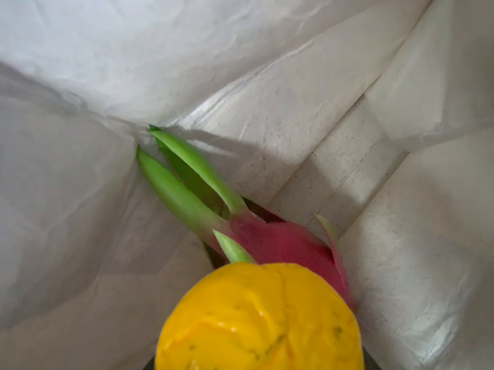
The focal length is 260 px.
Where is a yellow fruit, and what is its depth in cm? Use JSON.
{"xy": [261, 367], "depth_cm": 6.3}
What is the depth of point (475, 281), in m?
0.15
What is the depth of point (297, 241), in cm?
16.7
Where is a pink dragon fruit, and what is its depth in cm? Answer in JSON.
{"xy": [202, 201], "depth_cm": 15.4}
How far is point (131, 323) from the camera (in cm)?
20.1
